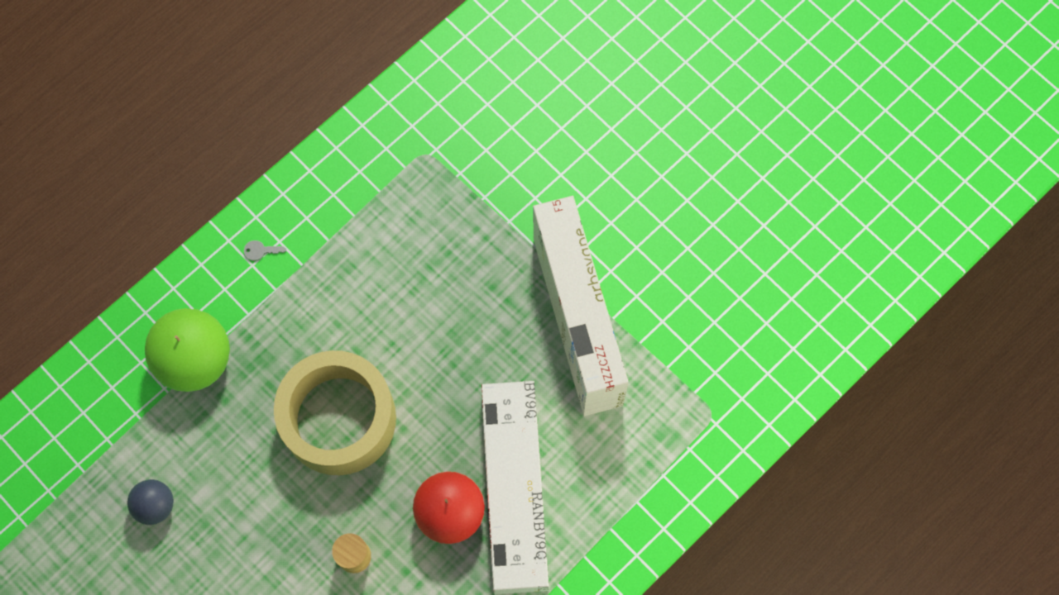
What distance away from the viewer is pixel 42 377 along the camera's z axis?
1405 mm

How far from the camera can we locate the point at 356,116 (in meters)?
1.478

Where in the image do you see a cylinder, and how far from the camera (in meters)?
[352, 553], 1.317 meters

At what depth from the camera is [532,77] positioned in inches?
58.62

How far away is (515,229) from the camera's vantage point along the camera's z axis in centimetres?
144.4

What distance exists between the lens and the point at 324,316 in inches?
55.85

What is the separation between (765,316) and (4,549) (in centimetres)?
71.4

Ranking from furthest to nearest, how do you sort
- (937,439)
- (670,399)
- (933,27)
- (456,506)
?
(937,439), (933,27), (670,399), (456,506)

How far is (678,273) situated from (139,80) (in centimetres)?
111.8

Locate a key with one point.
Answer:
(261, 250)

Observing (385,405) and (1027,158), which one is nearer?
(385,405)

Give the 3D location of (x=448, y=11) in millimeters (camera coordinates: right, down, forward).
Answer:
(-119, -424, 2274)

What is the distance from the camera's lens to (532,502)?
1.331 m

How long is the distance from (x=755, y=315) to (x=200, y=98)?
1.111 meters

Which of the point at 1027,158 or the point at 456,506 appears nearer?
the point at 456,506

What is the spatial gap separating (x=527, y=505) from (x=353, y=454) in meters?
0.157

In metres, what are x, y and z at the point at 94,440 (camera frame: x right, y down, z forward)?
(-0.392, 0.129, 1.387)

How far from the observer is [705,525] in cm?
136.2

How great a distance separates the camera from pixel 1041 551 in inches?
80.19
